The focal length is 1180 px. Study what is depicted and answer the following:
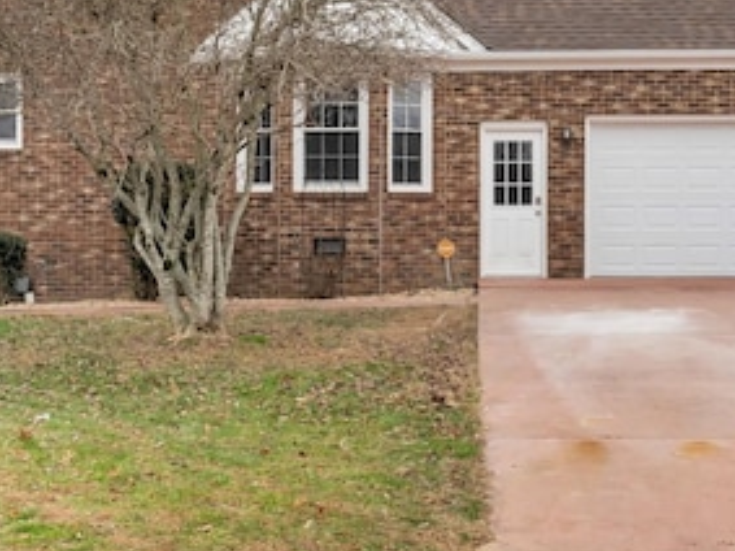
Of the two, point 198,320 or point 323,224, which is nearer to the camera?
point 198,320

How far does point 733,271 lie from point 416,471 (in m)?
10.4

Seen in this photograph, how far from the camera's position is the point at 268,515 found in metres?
5.19

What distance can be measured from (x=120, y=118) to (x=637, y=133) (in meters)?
7.72

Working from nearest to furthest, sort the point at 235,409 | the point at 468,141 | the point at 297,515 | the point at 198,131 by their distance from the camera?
the point at 297,515
the point at 235,409
the point at 198,131
the point at 468,141

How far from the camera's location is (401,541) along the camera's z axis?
16.2ft

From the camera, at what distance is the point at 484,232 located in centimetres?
1560

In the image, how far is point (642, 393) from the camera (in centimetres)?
789

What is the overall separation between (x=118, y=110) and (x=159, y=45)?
1034 millimetres

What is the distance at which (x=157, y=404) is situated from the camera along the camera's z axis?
7864mm

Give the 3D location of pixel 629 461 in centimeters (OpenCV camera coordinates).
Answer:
(138, 98, 628)

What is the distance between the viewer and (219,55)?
33.1ft

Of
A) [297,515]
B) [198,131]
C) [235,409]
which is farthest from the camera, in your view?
[198,131]

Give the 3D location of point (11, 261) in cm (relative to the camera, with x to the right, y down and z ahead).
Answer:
(-463, -19, 1531)

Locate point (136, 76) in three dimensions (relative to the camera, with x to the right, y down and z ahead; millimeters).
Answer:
(-1878, -1615, 9503)

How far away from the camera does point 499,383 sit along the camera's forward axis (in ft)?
27.2

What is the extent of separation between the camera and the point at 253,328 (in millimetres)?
11341

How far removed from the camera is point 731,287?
46.6 ft

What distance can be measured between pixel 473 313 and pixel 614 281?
3197 millimetres

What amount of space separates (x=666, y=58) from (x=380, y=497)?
11.0 m

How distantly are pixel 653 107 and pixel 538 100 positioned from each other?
58.7 inches

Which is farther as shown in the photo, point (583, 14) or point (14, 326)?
point (583, 14)

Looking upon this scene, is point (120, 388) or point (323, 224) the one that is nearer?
point (120, 388)
